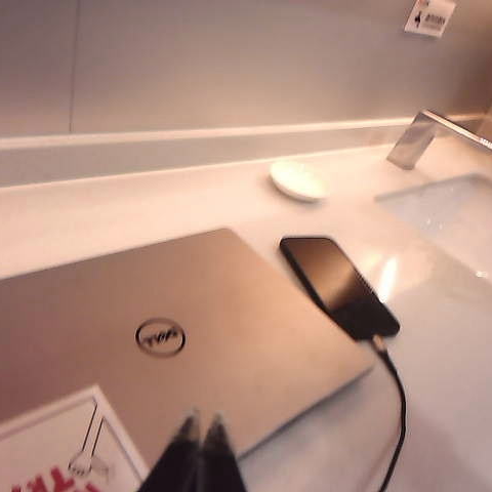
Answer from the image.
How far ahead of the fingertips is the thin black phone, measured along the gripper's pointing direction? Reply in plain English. 37.2 centimeters ahead.
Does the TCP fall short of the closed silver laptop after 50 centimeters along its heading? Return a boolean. false
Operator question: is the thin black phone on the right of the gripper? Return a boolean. true
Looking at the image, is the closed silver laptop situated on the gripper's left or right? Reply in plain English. Left, I think.
